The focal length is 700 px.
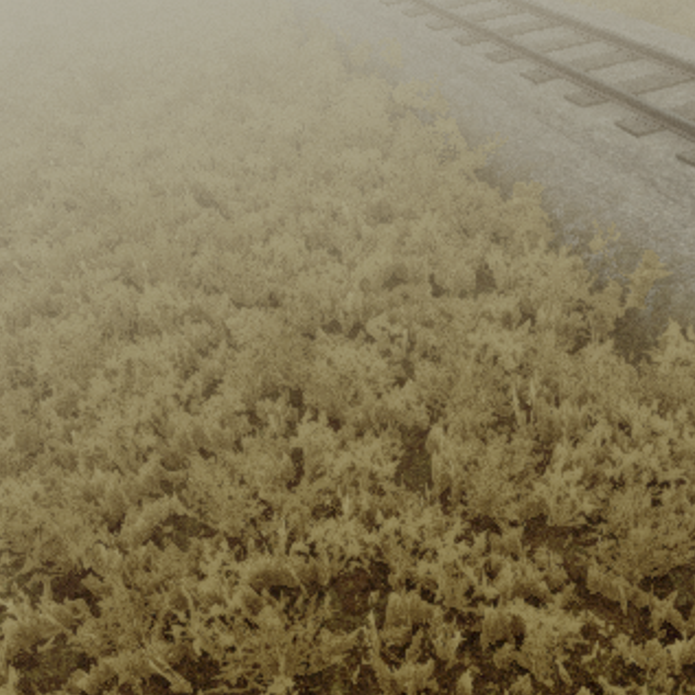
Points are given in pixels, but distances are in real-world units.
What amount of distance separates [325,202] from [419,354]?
3.23 metres

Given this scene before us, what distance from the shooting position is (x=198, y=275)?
345 inches

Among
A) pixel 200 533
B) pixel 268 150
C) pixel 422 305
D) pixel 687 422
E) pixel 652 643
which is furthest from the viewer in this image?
pixel 268 150

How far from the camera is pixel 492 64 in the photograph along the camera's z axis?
11811 millimetres

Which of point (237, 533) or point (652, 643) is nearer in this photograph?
point (652, 643)

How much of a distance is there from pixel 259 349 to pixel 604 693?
4131 mm

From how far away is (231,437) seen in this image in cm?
643

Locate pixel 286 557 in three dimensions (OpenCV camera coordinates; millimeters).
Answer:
(-436, 1520, 5167)

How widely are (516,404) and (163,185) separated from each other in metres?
6.62

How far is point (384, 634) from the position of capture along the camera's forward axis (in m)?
4.90

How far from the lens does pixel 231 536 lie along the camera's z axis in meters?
5.55

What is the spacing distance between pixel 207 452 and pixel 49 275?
151 inches

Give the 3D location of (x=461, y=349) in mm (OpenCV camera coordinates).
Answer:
(1087, 12, 6591)

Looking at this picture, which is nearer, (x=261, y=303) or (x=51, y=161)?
(x=261, y=303)

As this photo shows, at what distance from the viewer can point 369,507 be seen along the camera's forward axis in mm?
5232

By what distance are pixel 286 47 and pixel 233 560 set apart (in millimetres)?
12395

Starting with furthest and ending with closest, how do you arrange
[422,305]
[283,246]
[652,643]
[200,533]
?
[283,246] > [422,305] > [200,533] > [652,643]

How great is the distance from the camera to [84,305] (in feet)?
26.4

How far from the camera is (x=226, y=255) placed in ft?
25.5

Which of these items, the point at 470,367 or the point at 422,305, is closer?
the point at 470,367

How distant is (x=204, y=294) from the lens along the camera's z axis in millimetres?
7957

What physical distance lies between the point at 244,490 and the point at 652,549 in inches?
120

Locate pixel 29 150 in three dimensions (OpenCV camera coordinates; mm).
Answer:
(-5176, -3243, 11611)
